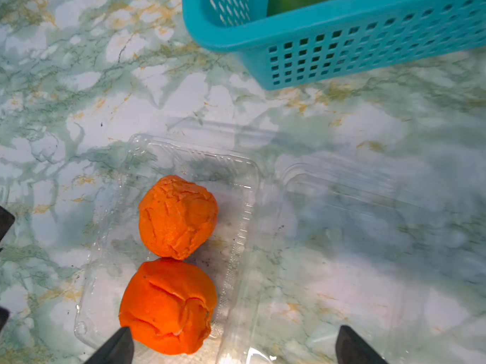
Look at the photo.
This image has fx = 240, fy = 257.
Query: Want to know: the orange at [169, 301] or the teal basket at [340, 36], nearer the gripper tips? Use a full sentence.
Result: Given the orange at [169, 301] and the teal basket, the closer one to the gripper is the orange.
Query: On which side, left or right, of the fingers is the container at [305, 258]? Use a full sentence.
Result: For alignment with the container at [305, 258], the direction of travel is right.
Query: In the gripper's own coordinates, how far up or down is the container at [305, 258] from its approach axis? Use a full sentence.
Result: The up/down offset of the container at [305, 258] from the tool axis, in gripper coordinates, is 48 mm down.
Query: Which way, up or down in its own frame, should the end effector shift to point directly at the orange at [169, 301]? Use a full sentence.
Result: In the end effector's frame, the vertical direction toward the orange at [169, 301] is down.
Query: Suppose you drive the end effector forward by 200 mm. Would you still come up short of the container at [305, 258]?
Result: no
